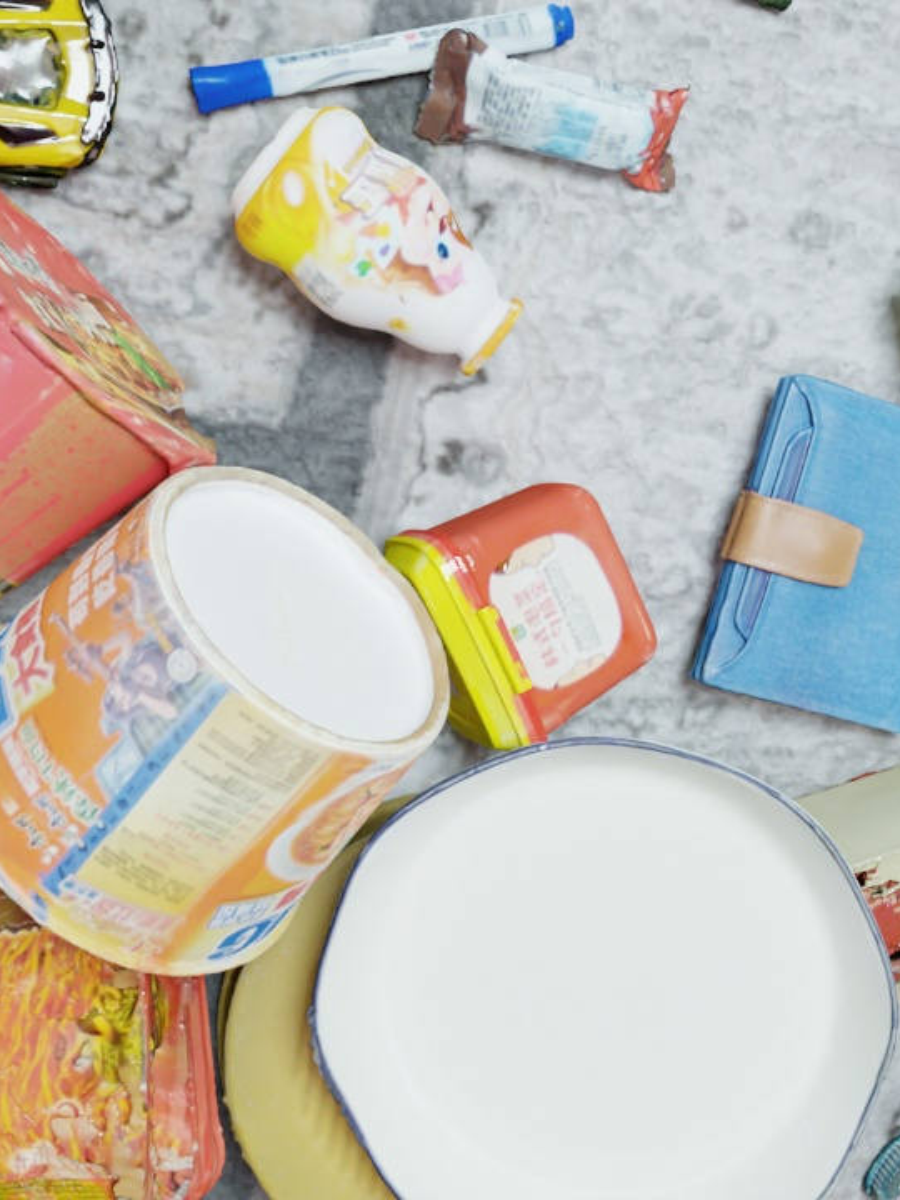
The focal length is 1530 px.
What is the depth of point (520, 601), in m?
0.55
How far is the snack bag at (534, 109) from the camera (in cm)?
58.3
